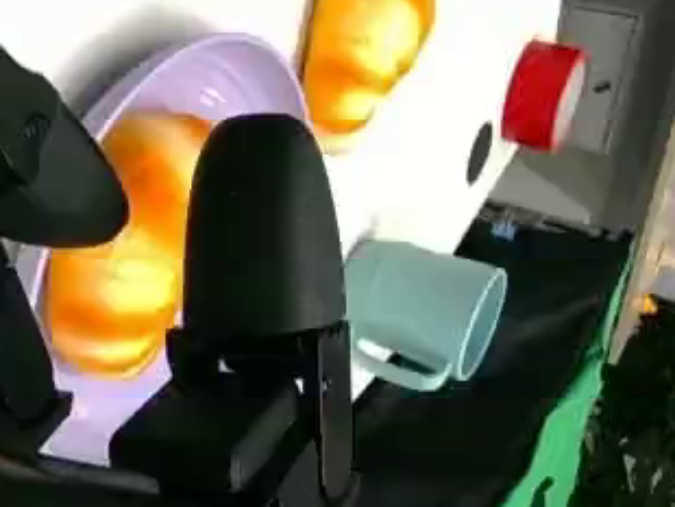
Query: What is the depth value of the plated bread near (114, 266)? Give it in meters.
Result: The depth is 0.292 meters.
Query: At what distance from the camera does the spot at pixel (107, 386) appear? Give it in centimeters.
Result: 35.1 centimeters or so.
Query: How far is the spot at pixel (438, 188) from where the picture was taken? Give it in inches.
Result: That's 28.8 inches.
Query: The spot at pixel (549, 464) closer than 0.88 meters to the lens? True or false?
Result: False.
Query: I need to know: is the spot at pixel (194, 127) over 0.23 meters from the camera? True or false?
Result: True.
